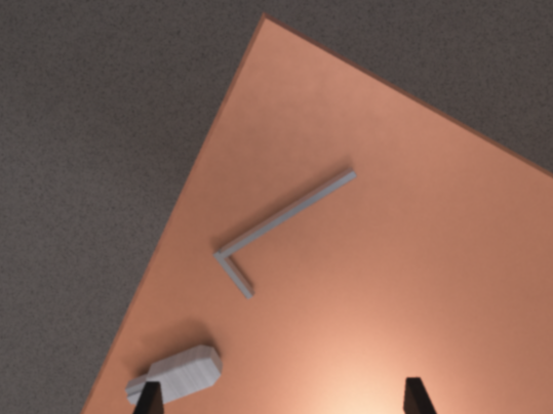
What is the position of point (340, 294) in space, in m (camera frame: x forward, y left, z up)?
(0.215, -0.032, -0.044)

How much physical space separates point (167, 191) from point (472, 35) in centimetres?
64.6

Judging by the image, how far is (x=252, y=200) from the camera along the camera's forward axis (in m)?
0.199

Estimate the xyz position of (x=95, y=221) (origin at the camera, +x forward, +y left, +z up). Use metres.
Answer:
(0.885, 0.374, -0.031)

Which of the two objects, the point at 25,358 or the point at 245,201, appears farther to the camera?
the point at 25,358

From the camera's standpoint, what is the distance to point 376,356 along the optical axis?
0.744ft

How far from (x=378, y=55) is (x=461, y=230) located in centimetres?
65.4

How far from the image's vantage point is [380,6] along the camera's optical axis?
0.757 meters

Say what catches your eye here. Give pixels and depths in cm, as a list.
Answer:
- plug [180,374]: 21.4 cm
- hex key [273,223]: 19.7 cm

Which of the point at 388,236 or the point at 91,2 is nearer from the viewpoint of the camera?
the point at 388,236

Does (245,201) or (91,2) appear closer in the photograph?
(245,201)

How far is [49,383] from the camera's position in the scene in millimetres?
1016

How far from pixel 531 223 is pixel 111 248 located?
0.849 metres

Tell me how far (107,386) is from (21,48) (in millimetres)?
762

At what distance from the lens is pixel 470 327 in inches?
8.71

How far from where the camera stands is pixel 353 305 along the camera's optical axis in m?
0.217

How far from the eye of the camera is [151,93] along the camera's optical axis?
80.3 centimetres

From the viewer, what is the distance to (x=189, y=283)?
0.697ft
